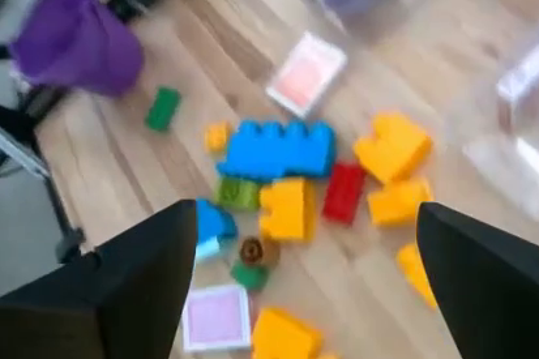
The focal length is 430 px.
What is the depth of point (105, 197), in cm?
64.4
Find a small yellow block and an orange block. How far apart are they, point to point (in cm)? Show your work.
Small yellow block: at (394, 201), depth ≈ 41.3 cm
Orange block: at (392, 150), depth ≈ 42.9 cm
Offset across the image ≈ 4.9 cm
Depth offset = 42.9 - 41.3 = 1.6 cm
Distance = sqrt(offset across the image^2 + depth offset^2) = sqrt(4.9^2 + 1.6^2) = 5.2 cm
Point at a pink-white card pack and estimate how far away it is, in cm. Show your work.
Pixel: (214, 315)
Edge pixels: (213, 287), (217, 349)
Size in pixels = sqrt((217 - 213)^2 + (349 - 287)^2) = 62 px
Actual size ≈ 6.7 cm
Depth = focal length * actual size / size in pixels = 430 * 6.7 / 62 = 46.5 cm
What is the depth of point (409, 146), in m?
0.42
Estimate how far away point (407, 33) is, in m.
0.49
